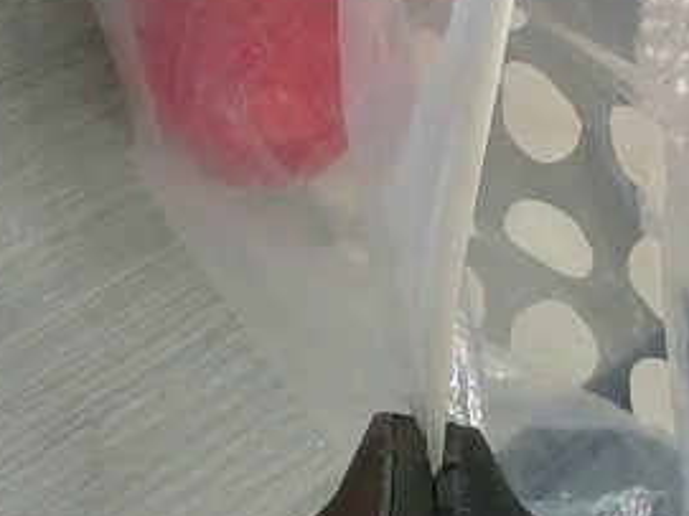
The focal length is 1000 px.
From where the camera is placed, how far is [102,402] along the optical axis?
1.148ft

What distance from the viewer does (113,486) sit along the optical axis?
0.360 meters

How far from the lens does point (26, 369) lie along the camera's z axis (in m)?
0.334

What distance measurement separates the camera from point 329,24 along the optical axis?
200 mm

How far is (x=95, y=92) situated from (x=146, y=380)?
9.9 centimetres

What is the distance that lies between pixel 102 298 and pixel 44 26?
8.8cm

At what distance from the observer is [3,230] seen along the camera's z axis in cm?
32.0

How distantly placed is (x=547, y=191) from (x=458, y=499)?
0.115 meters

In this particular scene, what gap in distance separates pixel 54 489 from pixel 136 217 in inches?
3.86

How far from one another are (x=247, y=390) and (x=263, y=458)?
30 mm

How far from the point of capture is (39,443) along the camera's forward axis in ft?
1.125

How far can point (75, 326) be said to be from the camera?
1.111ft

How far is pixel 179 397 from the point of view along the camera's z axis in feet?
1.191

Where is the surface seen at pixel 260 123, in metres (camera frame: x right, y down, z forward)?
(-0.017, -0.027, 0.208)

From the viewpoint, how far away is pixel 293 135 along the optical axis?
0.682 feet

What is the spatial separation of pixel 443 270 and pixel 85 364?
0.868 ft

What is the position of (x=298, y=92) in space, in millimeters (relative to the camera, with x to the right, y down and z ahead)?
(-9, -33, 205)

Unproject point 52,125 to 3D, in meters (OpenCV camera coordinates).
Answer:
(-0.089, -0.040, 0.319)
